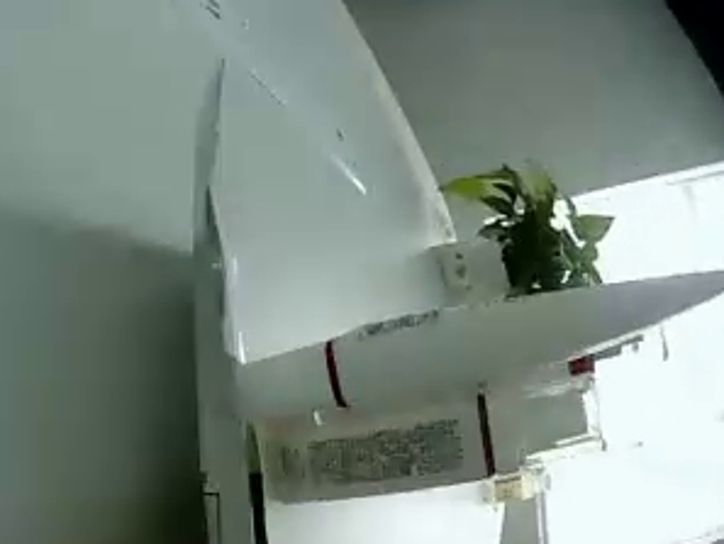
> Find the real distance, not the image one, between pixel x=327, y=157 and pixel x=654, y=462. Reply in plain English.
It's about 237.2cm.
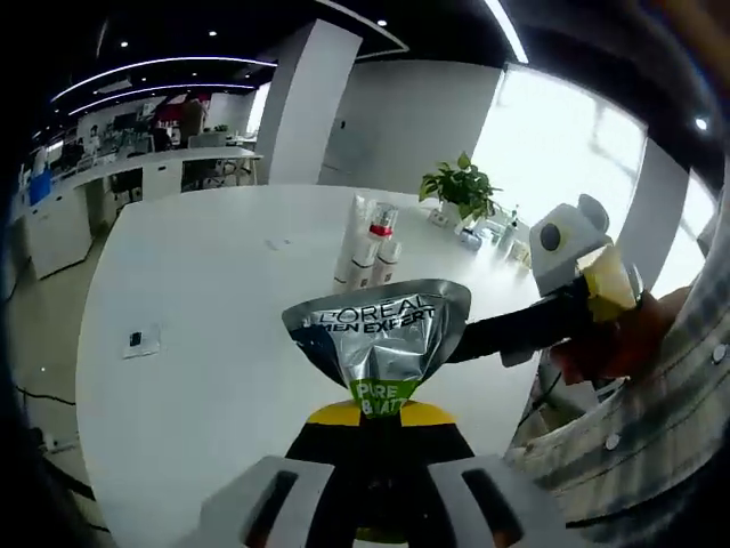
> Find the real distance, not the image one, between pixel x=467, y=145 and pixel x=454, y=110. Reply in plain English.
It's about 47.2cm.
